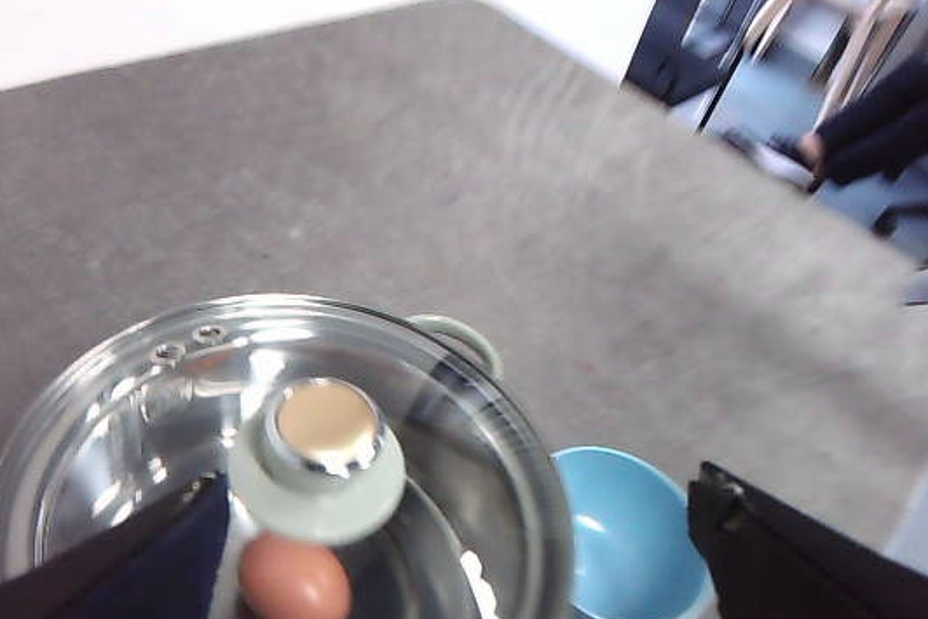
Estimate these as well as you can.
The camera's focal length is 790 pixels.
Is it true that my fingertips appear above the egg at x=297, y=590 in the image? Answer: Yes.
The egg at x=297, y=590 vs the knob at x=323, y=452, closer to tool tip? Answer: The knob.
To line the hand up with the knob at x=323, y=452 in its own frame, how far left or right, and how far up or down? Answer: Left by 5.2 cm, then down by 7.6 cm.
